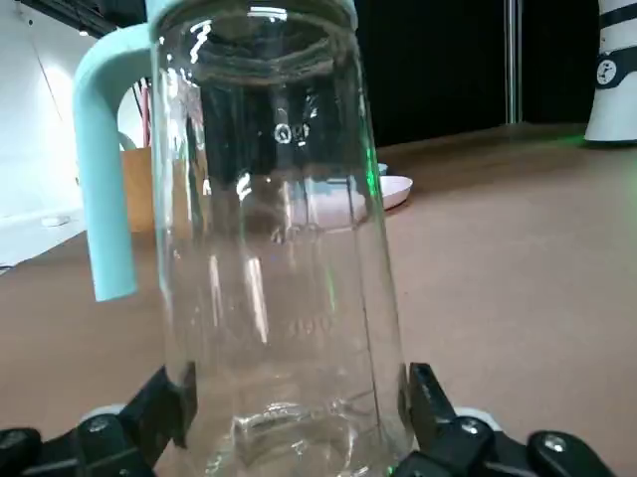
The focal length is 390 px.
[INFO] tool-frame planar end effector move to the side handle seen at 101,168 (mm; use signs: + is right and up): [-81, +81]
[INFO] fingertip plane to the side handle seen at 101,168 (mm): 8
